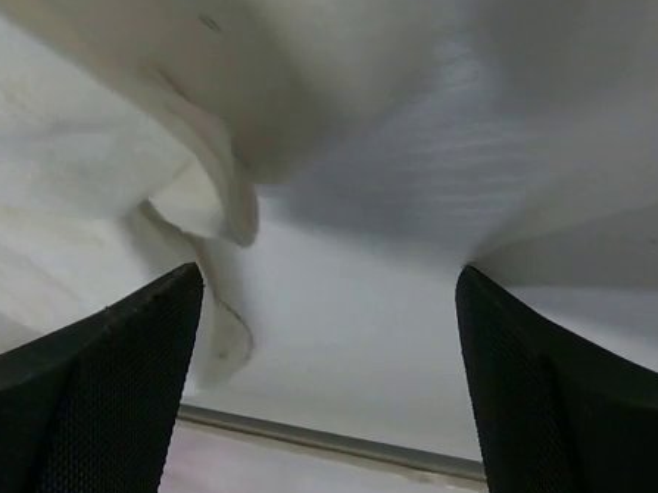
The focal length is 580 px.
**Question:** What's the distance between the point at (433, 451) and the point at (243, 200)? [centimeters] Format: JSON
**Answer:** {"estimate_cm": 14.7}

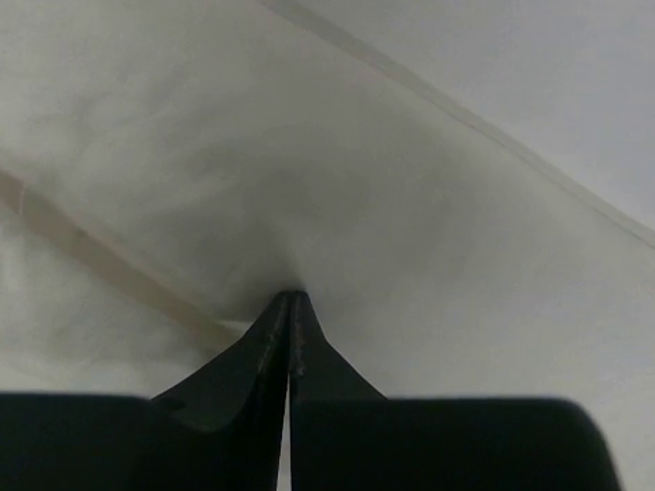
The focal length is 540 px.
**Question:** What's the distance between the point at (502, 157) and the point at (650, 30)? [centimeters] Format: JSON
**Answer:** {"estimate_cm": 4.5}

